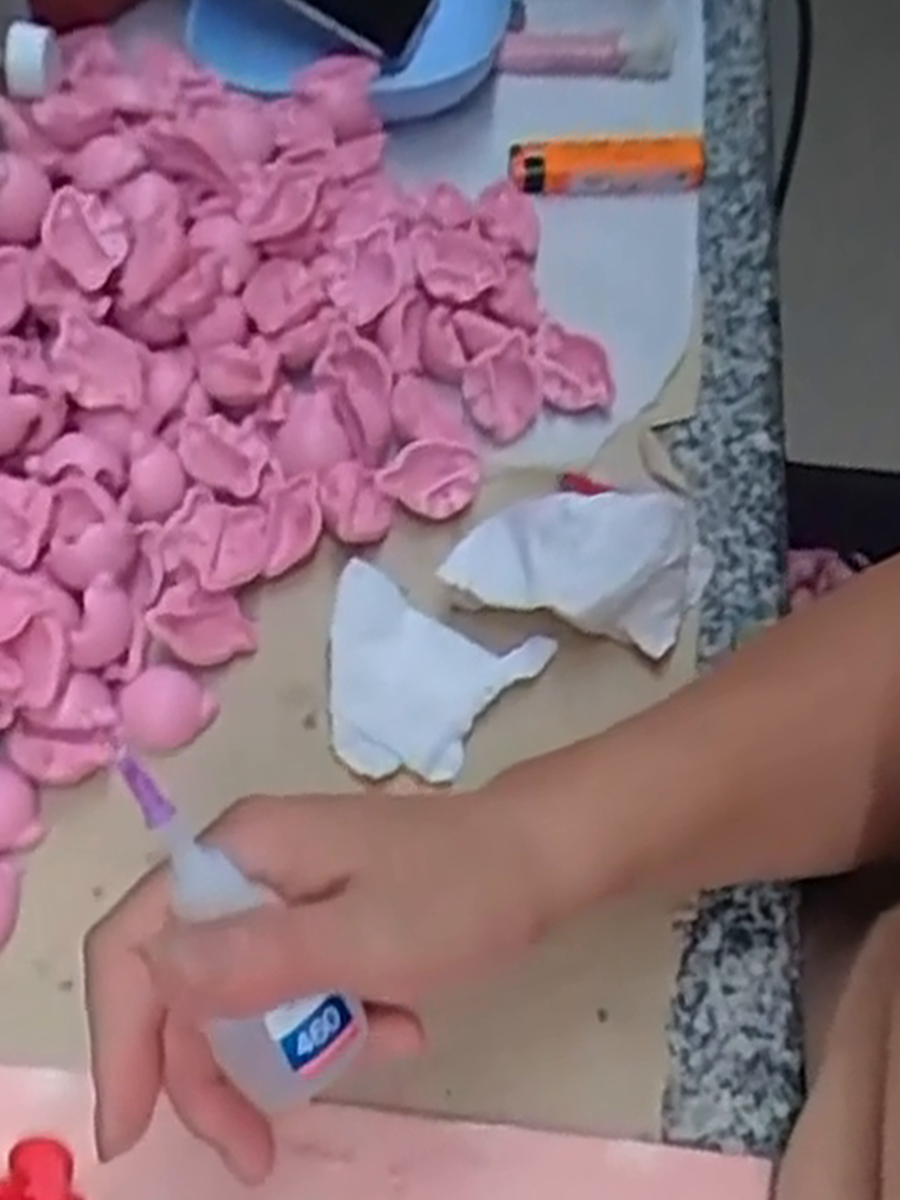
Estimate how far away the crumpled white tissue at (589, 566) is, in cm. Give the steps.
Edges: (477, 522), (701, 590)
Real size: about 7.8 cm
Apparent size = sqrt((701 - 477)^2 + (590 - 522)^2) = 234 px
Focal length: about 1340 px
Depth = focal length * real size / apparent size = 1340 * 7.8 / 234 = 44.7 cm
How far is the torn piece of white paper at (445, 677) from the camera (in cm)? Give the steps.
Edges: (338, 579), (547, 666)
Real size: about 7.5 cm
Apparent size = sqrt((547 - 338)^2 + (666 - 579)^2) = 226 px
Depth = focal length * real size / apparent size = 1340 * 7.5 / 226 = 44.5 cm
